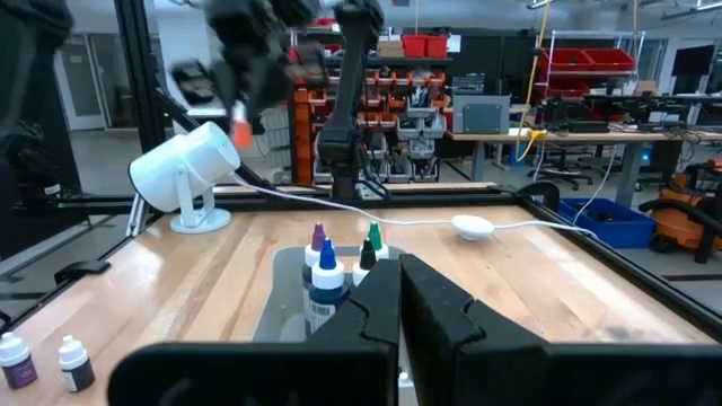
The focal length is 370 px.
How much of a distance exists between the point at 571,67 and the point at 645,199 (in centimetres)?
140.3

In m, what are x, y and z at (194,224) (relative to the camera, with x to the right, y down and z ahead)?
(-0.290, 0.034, 0.630)

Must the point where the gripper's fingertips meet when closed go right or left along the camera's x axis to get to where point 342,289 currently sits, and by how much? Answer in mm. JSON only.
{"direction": "left", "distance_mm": 28}

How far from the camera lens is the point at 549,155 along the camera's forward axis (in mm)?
3660

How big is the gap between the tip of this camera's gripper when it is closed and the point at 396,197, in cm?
65.0

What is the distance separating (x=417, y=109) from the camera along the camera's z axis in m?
2.156

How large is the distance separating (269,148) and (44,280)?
155.0 centimetres

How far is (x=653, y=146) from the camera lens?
11.209 feet

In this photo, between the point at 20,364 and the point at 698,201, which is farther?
the point at 698,201

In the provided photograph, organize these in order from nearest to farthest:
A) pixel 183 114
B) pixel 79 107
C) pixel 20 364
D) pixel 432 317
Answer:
pixel 432 317 → pixel 20 364 → pixel 183 114 → pixel 79 107

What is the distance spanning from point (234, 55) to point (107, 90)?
4.941 metres

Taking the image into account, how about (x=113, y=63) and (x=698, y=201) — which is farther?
(x=113, y=63)

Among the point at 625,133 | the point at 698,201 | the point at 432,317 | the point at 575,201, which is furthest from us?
the point at 575,201

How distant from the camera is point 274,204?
734 millimetres

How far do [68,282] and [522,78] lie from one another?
390.6 centimetres

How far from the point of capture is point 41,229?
2451mm

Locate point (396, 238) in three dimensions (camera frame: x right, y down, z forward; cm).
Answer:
(5.6, 5.5, 60.4)

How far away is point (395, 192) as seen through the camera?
2.606 feet

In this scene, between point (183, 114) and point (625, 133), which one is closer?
point (183, 114)

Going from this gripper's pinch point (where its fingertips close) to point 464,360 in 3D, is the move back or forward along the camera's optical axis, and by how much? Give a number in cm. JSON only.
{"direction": "back", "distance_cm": 5.5}

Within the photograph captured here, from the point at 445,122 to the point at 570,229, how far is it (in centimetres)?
173.3

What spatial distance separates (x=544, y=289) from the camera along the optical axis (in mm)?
458

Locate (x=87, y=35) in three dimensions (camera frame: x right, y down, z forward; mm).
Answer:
(-3077, -1898, 4059)

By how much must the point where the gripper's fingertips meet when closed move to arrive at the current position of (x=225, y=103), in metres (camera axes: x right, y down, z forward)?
(-0.155, -0.126, 0.274)

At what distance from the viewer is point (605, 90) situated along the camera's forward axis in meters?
3.524

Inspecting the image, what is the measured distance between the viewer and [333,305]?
0.305 metres

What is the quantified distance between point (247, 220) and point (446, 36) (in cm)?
188.4
